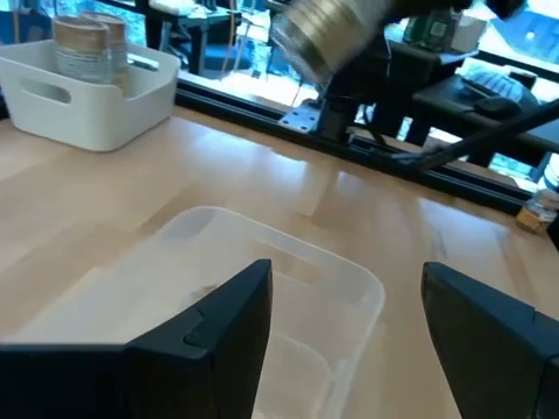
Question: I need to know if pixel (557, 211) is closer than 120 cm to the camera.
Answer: yes

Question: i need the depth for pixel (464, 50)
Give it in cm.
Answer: 95.5 cm

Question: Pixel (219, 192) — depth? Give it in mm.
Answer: 431 mm

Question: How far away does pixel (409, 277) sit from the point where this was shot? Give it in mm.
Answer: 370 mm

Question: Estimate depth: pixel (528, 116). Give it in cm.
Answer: 47.7 cm

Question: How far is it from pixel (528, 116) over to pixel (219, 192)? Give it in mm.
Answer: 413 mm

